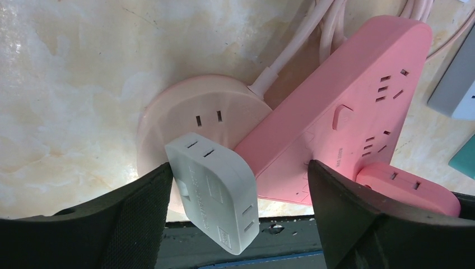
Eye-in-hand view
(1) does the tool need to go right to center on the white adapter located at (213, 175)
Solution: no
